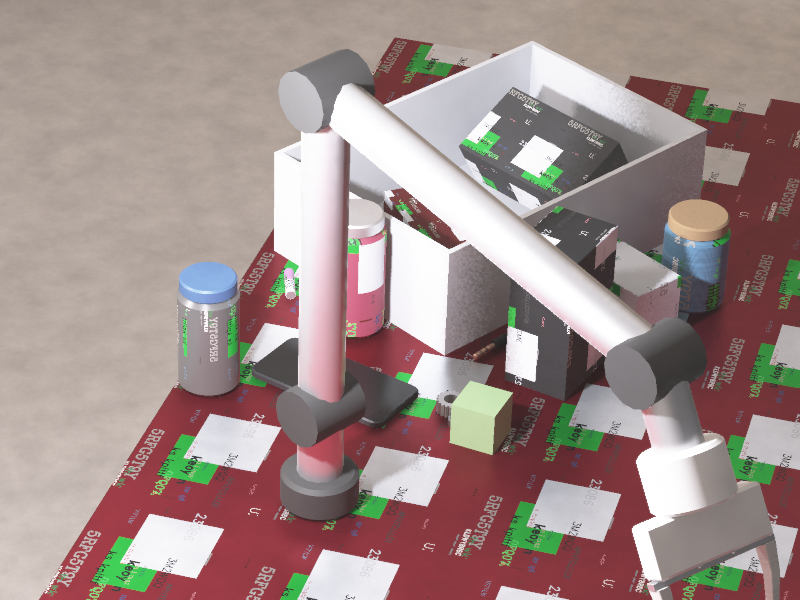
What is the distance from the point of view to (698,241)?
9.499 ft

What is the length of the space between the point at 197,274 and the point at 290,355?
15.1 cm

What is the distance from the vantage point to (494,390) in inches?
107.91

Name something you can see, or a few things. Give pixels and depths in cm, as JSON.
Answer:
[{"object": "plug", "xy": [491, 346], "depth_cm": 287.0}]

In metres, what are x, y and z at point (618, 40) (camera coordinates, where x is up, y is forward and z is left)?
(0.468, 5.155, -0.394)

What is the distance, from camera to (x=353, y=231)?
281.4 cm

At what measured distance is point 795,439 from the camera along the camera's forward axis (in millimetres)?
2765

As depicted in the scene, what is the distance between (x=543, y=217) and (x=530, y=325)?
150 millimetres

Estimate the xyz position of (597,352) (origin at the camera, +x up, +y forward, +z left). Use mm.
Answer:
(-52, 2843, -196)

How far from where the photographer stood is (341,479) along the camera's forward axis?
2631mm

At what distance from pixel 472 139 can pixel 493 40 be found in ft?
6.89

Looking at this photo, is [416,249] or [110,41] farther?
[110,41]

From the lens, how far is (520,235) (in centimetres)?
232.0

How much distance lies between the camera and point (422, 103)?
3083 millimetres

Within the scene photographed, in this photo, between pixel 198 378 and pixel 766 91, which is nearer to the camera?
pixel 198 378

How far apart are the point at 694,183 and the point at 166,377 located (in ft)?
4.48

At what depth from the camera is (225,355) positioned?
2768 millimetres
